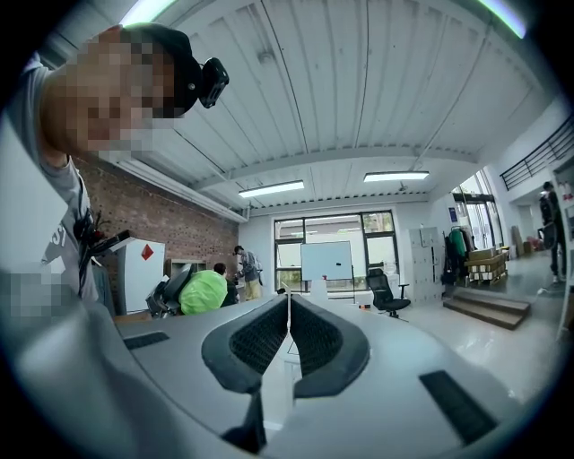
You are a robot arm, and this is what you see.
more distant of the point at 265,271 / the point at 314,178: the point at 265,271
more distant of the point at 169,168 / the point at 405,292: the point at 405,292
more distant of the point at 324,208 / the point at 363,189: the point at 324,208
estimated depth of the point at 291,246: 394 cm
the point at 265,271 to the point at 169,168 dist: 330 cm
